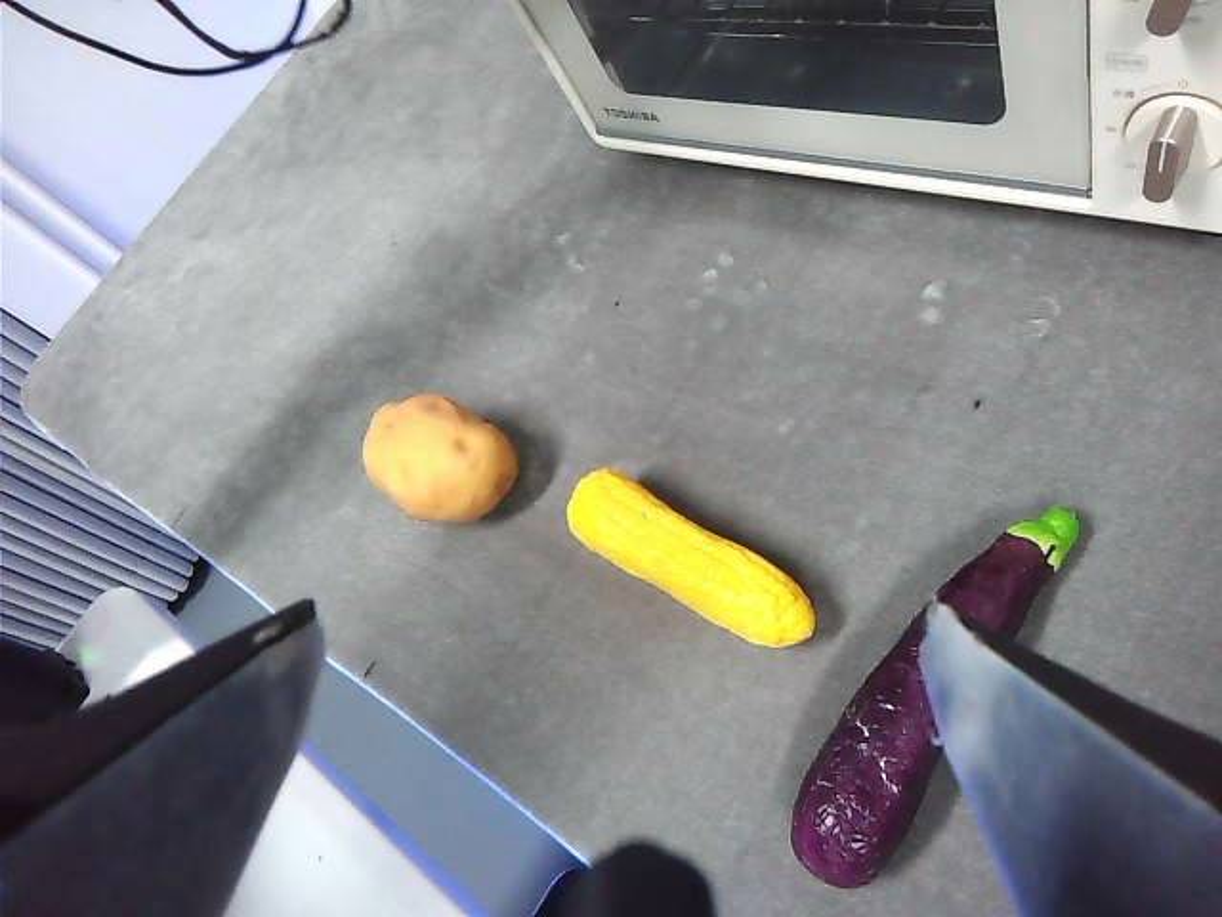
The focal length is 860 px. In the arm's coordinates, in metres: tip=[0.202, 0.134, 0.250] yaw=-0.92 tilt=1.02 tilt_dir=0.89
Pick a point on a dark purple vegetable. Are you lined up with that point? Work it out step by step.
Dark purple vegetable: pixel (867, 778)
Spot straight below the gripper: (840, 857)
Error right in the picture ~ 0.014 m
Error up in the picture ~ 0.023 m
Picture right, in the arm's axes = (cos(yaw), sin(yaw)) = (cos(-0.92), sin(-0.92)) = (0.606, -0.796)
Picture up, in the arm's axes = (-sin(yaw), cos(yaw)) = (0.796, 0.606)
Move = error right * picture right + error up * picture up = 0.014 * (0.606, -0.796) + 0.023 * (0.796, 0.606) = (0.027, 0.003) m
New position = tip + move = (0.202, 0.134) + (0.027, 0.003) = (0.229, 0.137) m
Length of the move = sqrt(0.027**2 + 0.003**2) = 0.027 m
Lined up (within 0.02 m)? 0.027 >= 0.02, so no
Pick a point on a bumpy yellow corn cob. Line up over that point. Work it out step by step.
Bumpy yellow corn cob: pixel (722, 581)
Spot straight below the gripper: (840, 857)
Error right in the picture ~ -0.033 m
Error up in the picture ~ 0.105 m
Picture right, in the arm's axes = (cos(yaw), sin(yaw)) = (cos(-0.92), sin(-0.92)) = (0.606, -0.796)
Picture up, in the arm's axes = (-sin(yaw), cos(yaw)) = (0.796, 0.606)
Move = error right * picture right + error up * picture up = -0.033 * (0.606, -0.796) + 0.105 * (0.796, 0.606) = (0.064, 0.090) m
New position = tip + move = (0.202, 0.134) + (0.064, 0.090) = (0.266, 0.224) m
Length of the move = sqrt(0.064**2 + 0.090**2) = 0.110 m
Already lined up (within 0.02 m)? 0.110 >= 0.02, so no
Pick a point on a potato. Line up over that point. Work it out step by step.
Potato: pixel (440, 459)
Spot straight below the gripper: (840, 857)
Error right in the picture ~ -0.170 m
Error up in the picture ~ 0.189 m
Picture right, in the arm's axes = (cos(yaw), sin(yaw)) = (cos(-0.92), sin(-0.92)) = (0.606, -0.796)
Picture up, in the arm's axes = (-sin(yaw), cos(yaw)) = (0.796, 0.606)
Move = error right * picture right + error up * picture up = -0.170 * (0.606, -0.796) + 0.189 * (0.796, 0.606) = (0.047, 0.250) m
New position = tip + move = (0.202, 0.134) + (0.047, 0.250) = (0.249, 0.384) m
Length of the move = sqrt(0.047**2 + 0.250**2) = 0.254 m
Already lined up (within 0.02 m)? 0.254 >= 0.02, so no
